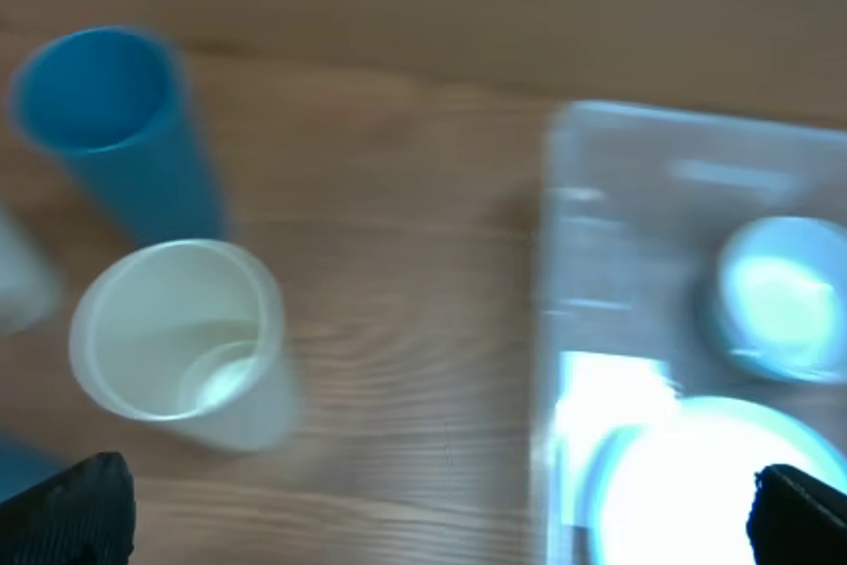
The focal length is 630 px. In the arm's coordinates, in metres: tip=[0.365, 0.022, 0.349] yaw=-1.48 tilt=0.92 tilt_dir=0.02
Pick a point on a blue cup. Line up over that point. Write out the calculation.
Blue cup: at (101, 101)
Spot straight below the gripper: (397, 552)
Offset right in the image ≈ -0.203 m
Offset up in the image ≈ 0.260 m
Image right, in the arm's axes = (cos(yaw), sin(yaw)) = (cos(-1.48), sin(-1.48)) = (0.091, -0.996)
Image up, in the arm's axes = (-sin(yaw), cos(yaw)) = (0.996, 0.091)
Move = offset right × image right + offset up × image up = -0.203 × (0.091, -0.996) + 0.260 × (0.996, 0.091) = (0.240, 0.226) m
Target = tip + move = (0.365, 0.022) + (0.240, 0.226) = (0.605, 0.248) m
Length of the move = √(0.240² + 0.226²) = 0.330 m
Lined up already (within 0.02 m)? 0.330 ≥ 0.02, so no
